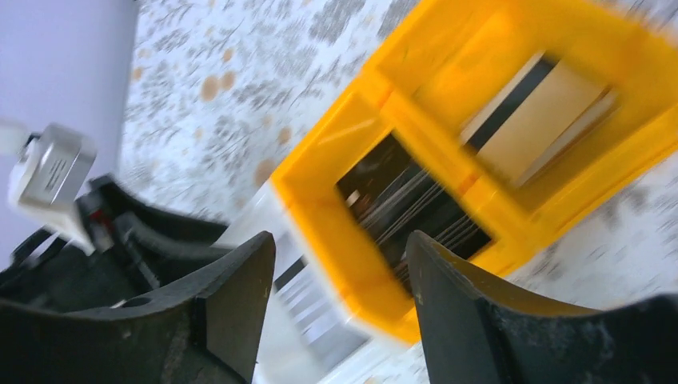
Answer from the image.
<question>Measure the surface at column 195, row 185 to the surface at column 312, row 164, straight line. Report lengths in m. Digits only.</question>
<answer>0.264</answer>
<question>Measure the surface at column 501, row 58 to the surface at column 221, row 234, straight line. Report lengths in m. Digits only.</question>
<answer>0.300</answer>
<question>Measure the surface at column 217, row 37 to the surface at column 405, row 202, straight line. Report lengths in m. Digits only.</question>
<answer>0.389</answer>
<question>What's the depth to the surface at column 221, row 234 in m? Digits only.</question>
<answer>0.341</answer>
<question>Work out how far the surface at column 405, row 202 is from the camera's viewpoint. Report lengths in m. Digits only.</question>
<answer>0.310</answer>
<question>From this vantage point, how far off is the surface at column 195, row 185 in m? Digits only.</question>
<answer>0.497</answer>
